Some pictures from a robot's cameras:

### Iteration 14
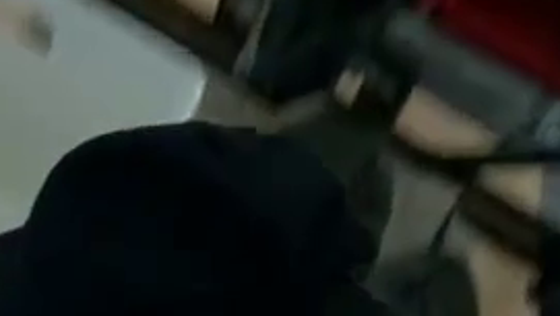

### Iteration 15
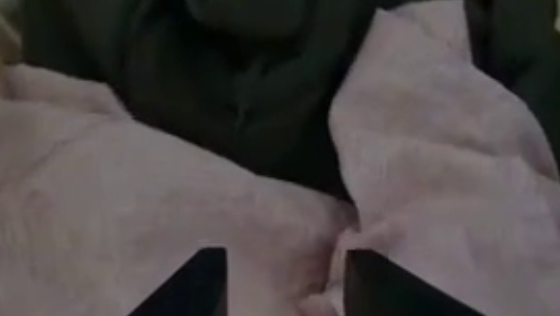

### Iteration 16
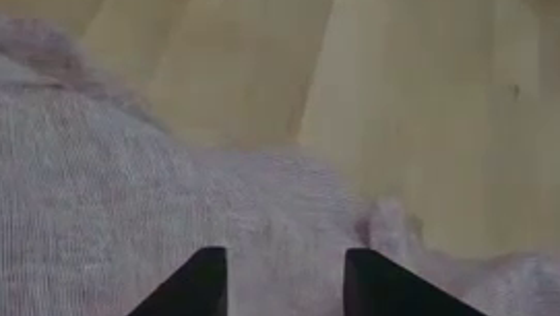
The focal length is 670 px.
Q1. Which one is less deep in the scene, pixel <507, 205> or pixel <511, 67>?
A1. Pixel <507, 205>

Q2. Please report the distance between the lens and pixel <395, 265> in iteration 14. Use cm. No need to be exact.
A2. 58 centimeters

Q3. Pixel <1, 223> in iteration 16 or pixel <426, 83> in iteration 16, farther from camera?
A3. Pixel <426, 83> in iteration 16

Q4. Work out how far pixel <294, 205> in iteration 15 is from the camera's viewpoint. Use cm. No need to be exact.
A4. 36 centimeters

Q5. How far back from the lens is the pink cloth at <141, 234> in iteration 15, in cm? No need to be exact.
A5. 31 centimeters

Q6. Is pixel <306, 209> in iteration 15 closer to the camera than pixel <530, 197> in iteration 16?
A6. Yep

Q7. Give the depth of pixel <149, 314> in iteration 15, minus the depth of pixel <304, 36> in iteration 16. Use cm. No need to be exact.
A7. -35 centimeters

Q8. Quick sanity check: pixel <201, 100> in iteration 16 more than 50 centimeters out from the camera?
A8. Nope

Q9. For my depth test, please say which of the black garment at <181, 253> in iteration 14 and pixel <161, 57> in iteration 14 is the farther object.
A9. Pixel <161, 57> in iteration 14

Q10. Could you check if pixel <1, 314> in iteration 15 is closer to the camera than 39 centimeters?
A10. Yep

